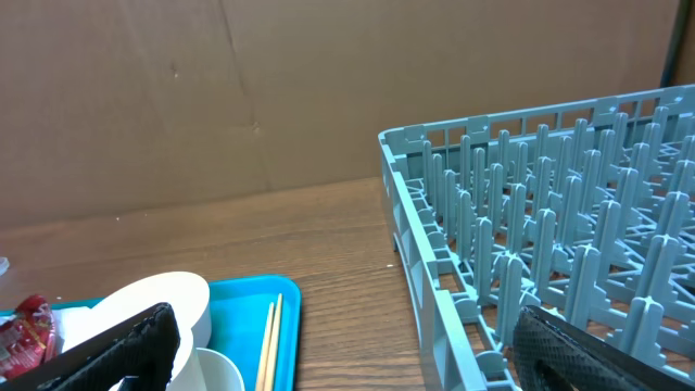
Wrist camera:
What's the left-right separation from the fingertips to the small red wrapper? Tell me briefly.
For the small red wrapper: 30.7cm to the left.
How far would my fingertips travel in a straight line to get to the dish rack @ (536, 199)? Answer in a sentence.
The gap is 34.9cm.
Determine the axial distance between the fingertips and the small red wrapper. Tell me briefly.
Roughly 17.8cm.
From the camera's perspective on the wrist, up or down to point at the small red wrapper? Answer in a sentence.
Head down to aim at the small red wrapper.
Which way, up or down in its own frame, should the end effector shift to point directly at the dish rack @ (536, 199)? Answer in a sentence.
It's down in the gripper's frame.
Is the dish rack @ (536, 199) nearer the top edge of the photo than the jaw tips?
Yes.
